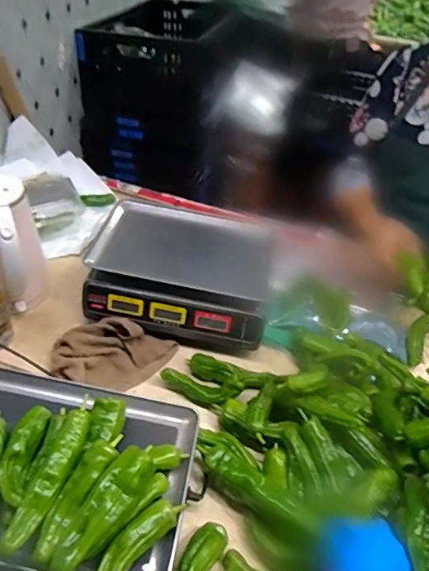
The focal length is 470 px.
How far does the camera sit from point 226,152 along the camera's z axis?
5.755 ft

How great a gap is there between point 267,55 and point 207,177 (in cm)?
82.2

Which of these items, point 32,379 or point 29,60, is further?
point 29,60

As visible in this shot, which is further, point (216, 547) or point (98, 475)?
point (216, 547)

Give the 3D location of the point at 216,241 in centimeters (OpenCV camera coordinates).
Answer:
(0.2, -9.7, 103.2)

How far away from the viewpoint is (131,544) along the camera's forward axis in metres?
0.471

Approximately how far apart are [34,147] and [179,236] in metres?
0.541

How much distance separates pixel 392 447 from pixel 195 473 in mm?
284

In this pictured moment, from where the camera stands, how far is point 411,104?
104.8 centimetres

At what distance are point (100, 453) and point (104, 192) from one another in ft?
2.805

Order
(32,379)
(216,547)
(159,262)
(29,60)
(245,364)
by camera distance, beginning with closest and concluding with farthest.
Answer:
(216,547) → (32,379) → (245,364) → (159,262) → (29,60)

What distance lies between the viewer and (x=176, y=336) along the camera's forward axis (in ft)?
2.816

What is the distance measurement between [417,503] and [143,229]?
70.9cm

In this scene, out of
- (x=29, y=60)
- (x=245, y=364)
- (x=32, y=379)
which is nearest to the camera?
(x=32, y=379)

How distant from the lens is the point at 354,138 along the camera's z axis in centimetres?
112.9

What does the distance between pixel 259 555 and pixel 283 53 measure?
2.202 m

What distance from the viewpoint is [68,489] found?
49.8cm

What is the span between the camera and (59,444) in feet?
1.735

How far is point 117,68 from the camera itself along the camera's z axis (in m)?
1.482

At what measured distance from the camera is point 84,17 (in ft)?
4.713

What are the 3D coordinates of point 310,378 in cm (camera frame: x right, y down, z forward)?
(14.0, 13.9, 69.0)

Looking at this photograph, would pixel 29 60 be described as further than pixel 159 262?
Yes

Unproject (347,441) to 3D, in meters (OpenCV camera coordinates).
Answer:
(0.192, 0.227, 0.675)
